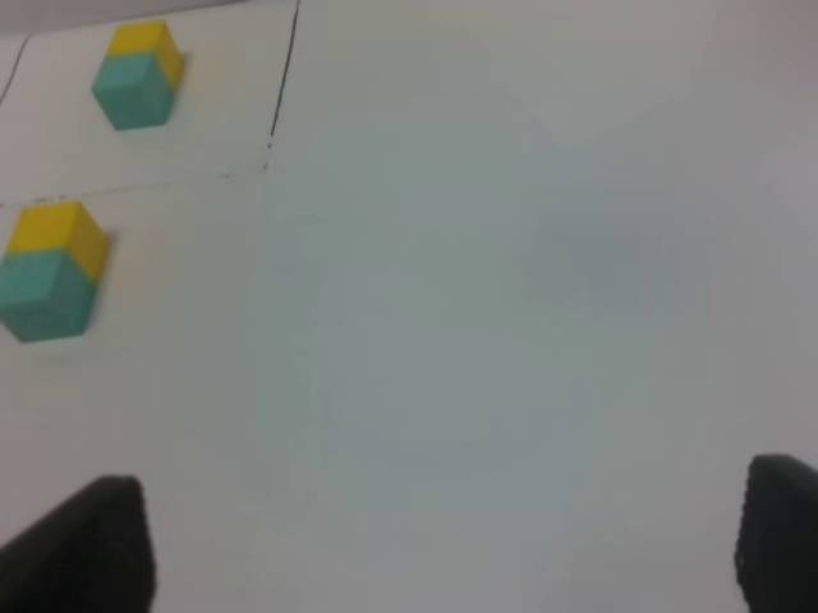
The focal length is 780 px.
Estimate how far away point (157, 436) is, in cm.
42.6
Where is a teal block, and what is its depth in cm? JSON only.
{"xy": [46, 293], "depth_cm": 46.0}
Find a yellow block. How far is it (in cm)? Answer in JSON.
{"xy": [64, 224], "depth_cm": 49.3}
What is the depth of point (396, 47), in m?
0.624
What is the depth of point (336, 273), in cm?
48.1
